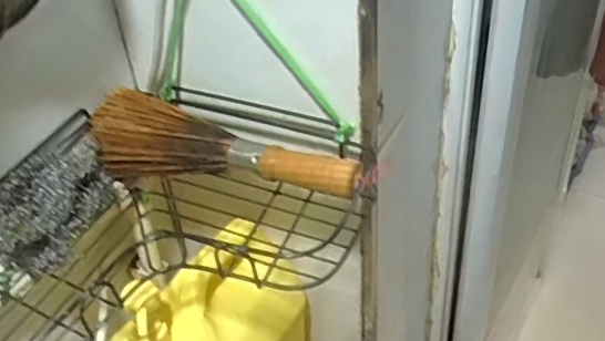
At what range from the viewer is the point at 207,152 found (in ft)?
1.659

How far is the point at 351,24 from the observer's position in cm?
45.0

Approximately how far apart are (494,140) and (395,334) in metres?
0.392

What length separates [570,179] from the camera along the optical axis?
7.047 feet

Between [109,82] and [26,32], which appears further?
[109,82]

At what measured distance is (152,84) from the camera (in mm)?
575

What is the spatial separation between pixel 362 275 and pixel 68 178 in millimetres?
283

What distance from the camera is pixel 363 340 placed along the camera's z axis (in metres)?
0.676

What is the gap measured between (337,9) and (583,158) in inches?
75.48

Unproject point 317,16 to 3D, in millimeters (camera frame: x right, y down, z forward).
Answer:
(11, -113, 460)

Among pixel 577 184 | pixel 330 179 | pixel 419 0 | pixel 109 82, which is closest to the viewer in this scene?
pixel 330 179

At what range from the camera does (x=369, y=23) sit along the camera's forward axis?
44.7 centimetres

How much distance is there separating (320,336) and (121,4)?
1.367ft

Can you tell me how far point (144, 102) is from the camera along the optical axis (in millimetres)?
547

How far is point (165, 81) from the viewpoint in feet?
1.864

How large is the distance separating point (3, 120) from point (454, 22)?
0.442 meters

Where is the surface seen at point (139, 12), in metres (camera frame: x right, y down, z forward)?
(-0.141, -0.136, 0.542)

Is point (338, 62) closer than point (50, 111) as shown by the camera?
Yes

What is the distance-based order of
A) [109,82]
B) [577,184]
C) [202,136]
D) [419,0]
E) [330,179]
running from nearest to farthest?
[330,179] → [202,136] → [109,82] → [419,0] → [577,184]

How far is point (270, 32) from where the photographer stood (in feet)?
1.591

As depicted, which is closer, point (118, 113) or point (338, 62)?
point (338, 62)

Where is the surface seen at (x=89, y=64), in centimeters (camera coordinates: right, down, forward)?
(-19.1, -9.5, 56.2)

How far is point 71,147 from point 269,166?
17.7cm
